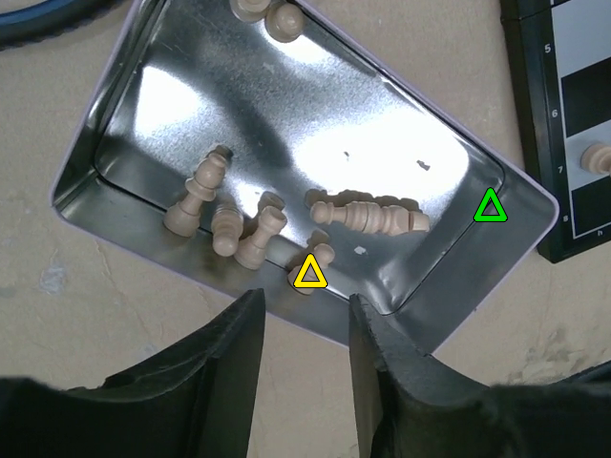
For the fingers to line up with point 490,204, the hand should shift 9.9 cm right.
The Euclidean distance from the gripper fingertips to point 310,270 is 7.4 cm.
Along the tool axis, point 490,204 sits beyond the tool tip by 8.6 cm.
